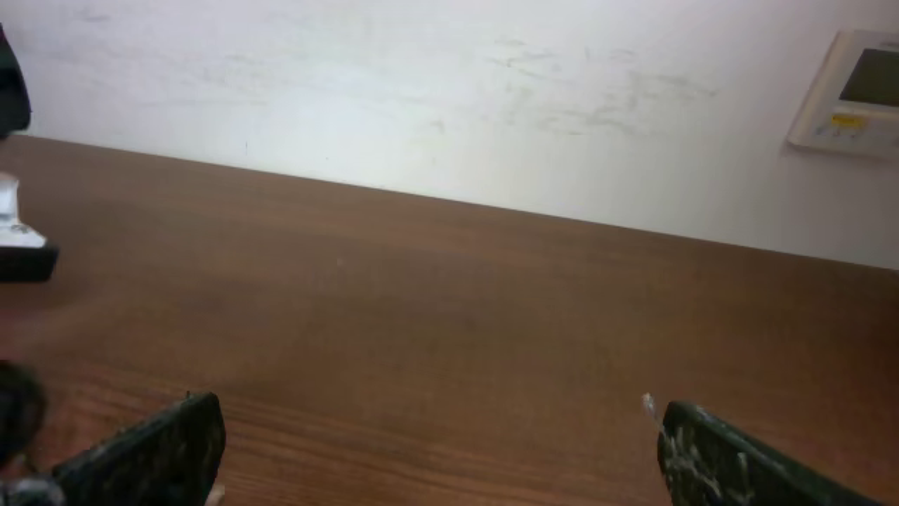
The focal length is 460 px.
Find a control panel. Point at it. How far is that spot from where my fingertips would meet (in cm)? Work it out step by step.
Where the fingertips would meet: pixel (444, 419), depth ≈ 9.5 cm
Control panel: pixel (850, 92), depth ≈ 51.0 cm
Ahead = object depth - fingertip depth = 51.0 - 9.5 = 41.5 cm
Right of the fingertips ≈ 45.7 cm
Down from the fingertips ≈ -21.5 cm
Distance = √(ahead² + right² + down²) = √(41.5² + 45.7² + (-21.5)²) = 65.4 cm
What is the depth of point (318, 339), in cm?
36.1
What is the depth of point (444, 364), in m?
0.35
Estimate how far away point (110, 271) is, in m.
0.41
